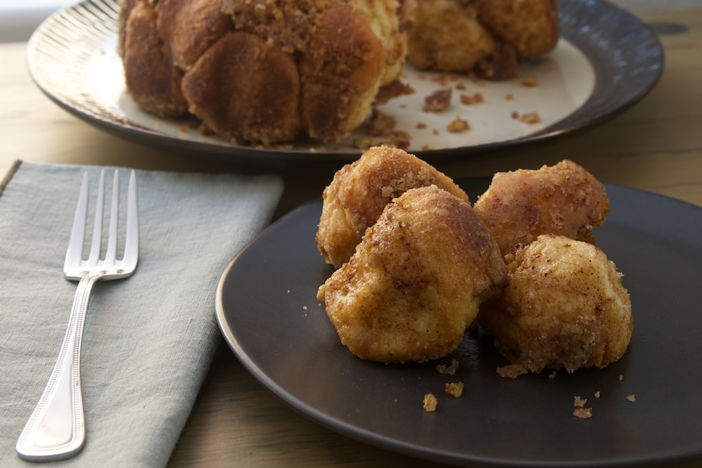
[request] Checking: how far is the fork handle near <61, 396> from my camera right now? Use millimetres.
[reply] That's 485 millimetres.
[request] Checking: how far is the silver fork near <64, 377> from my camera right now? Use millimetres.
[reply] That's 494 millimetres.
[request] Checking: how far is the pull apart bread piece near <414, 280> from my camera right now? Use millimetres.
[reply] That's 479 millimetres.
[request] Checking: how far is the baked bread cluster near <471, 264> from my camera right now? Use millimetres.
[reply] That's 477 millimetres.
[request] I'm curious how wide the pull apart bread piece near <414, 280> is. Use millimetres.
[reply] Probably around 51 millimetres.
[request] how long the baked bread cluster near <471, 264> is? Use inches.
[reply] It comes to about 4.7 inches.
